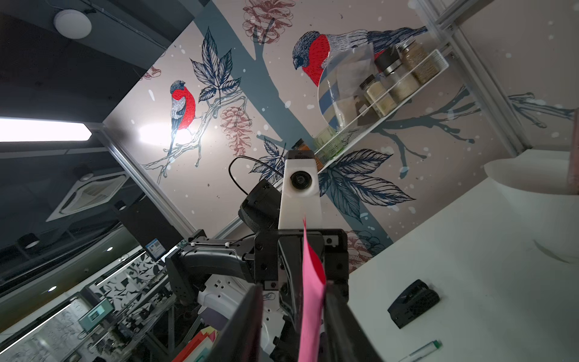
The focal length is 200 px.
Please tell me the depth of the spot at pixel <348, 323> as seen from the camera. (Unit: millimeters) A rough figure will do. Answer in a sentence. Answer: The range from the camera to the spot at pixel <348, 323> is 70 millimetres.
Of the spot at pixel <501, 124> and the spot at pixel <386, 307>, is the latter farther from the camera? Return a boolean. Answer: false
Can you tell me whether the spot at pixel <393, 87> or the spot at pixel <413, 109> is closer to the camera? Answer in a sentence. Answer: Between the spot at pixel <413, 109> and the spot at pixel <393, 87>, the nearer to the camera turns out to be the spot at pixel <393, 87>.
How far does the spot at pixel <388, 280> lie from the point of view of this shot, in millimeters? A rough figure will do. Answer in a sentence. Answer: Along the camera's viewing axis, the spot at pixel <388, 280> is 552 millimetres out.
